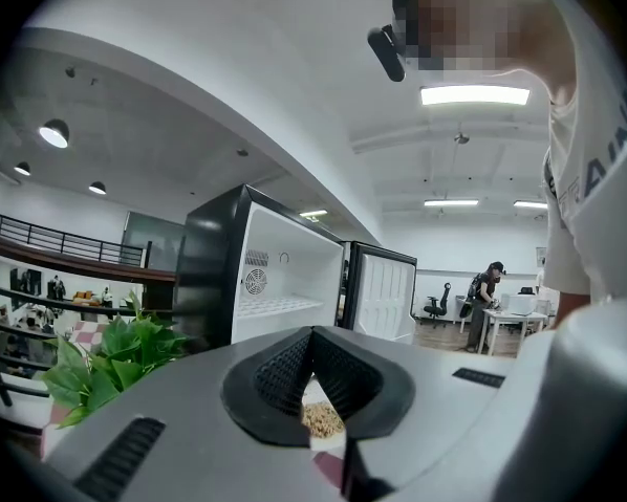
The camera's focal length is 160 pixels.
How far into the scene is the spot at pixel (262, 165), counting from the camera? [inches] The depth is 110.2 inches.
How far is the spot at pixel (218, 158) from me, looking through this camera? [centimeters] Somewhere near 248.7 centimeters.
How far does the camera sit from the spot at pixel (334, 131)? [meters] Looks like 1.968 meters.
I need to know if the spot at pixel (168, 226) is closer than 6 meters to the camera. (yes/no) yes
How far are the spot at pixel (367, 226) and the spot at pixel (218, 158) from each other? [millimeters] Close to 3265 millimeters.
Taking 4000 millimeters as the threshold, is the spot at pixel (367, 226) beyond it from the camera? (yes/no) no
